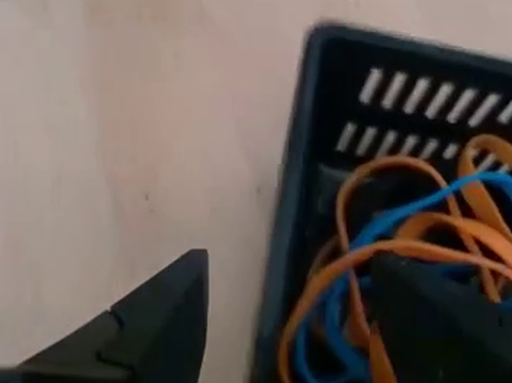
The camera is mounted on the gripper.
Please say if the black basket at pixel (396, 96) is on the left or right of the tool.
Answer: Right
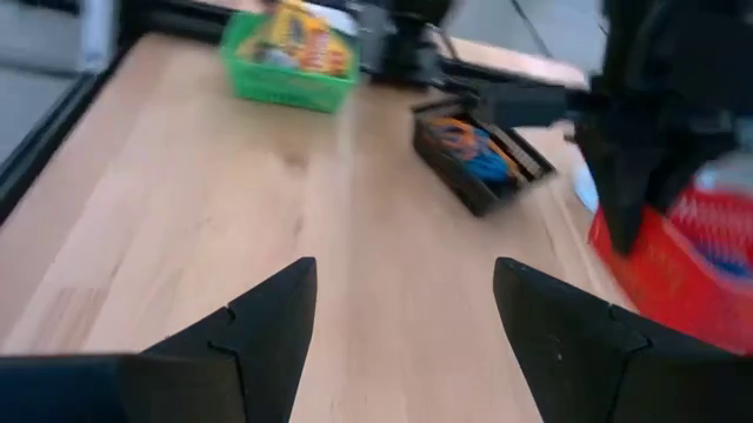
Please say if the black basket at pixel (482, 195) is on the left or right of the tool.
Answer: Right
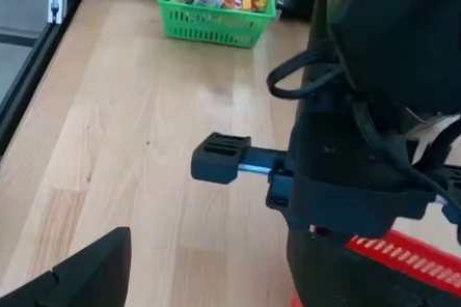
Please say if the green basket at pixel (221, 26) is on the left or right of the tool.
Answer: Right
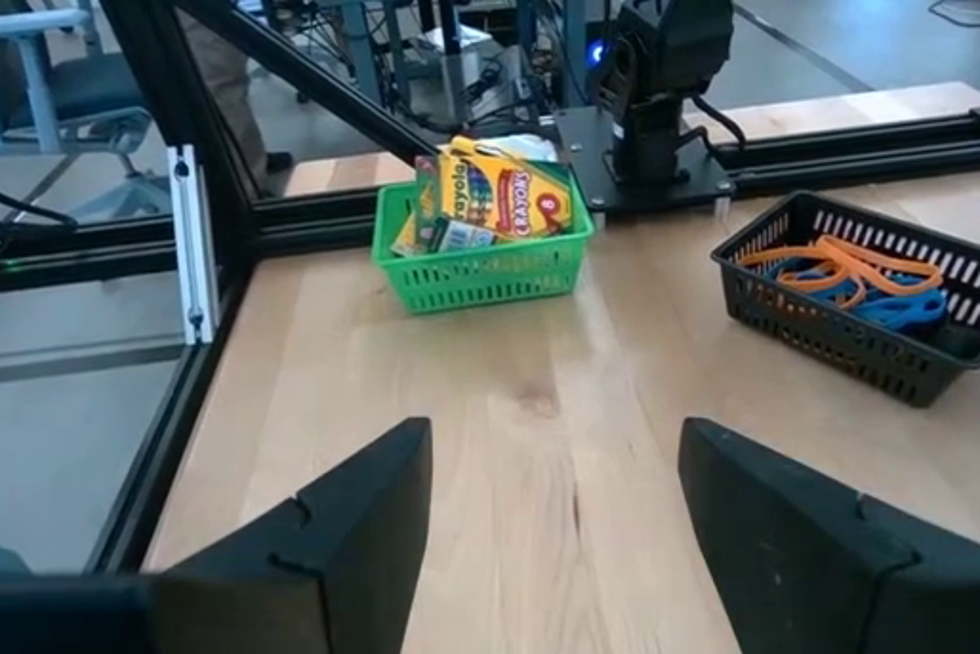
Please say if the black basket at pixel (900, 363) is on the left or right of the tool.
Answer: Right
